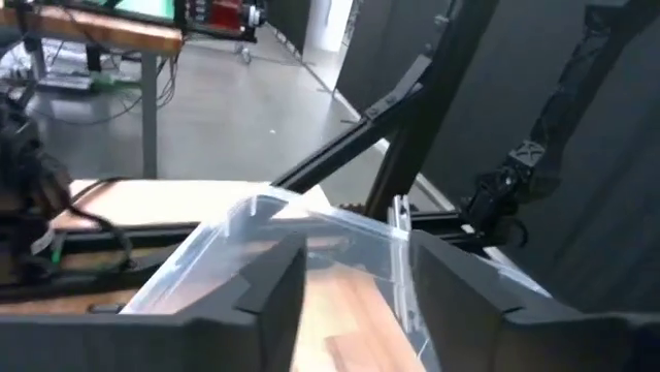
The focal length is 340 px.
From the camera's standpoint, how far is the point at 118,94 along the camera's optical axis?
2.127 m

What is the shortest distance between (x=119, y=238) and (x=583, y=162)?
1.626m

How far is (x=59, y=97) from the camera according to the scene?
1.897m

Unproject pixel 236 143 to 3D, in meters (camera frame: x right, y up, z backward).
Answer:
(-0.616, 0.295, -2.154)

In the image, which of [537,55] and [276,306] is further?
[537,55]

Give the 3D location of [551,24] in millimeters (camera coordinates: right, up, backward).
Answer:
(909, 682, -1371)

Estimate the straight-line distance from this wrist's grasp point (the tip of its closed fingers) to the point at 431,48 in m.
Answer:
0.248

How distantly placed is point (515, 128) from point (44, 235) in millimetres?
1695

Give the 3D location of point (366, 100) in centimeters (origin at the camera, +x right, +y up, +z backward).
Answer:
(30.1, 76.8, -291.6)

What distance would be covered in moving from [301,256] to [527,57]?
1.732m

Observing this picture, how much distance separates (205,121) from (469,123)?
167.8cm

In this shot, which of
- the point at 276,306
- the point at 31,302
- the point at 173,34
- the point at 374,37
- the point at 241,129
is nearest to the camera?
the point at 276,306

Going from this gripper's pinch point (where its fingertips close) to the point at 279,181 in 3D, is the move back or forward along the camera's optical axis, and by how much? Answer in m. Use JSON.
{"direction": "forward", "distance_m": 0.202}

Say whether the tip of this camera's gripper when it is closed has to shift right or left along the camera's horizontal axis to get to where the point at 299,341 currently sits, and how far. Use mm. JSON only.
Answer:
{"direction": "left", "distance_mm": 42}

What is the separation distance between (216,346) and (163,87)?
2896mm

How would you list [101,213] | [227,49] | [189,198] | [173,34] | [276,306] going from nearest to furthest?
[276,306], [101,213], [189,198], [173,34], [227,49]

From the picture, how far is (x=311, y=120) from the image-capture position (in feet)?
9.098

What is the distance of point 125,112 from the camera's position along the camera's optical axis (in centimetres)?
195.3

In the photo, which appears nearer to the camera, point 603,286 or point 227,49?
point 603,286

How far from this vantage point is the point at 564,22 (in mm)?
1327

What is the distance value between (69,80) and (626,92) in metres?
2.729

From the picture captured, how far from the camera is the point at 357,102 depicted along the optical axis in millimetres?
3053

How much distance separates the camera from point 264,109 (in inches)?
106.73

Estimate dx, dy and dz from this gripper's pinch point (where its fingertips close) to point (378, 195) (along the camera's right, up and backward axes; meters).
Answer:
(0.042, 0.011, -0.264)

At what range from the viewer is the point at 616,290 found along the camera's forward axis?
128.3 centimetres

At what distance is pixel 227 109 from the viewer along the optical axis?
2525mm

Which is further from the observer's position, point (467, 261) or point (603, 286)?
point (603, 286)
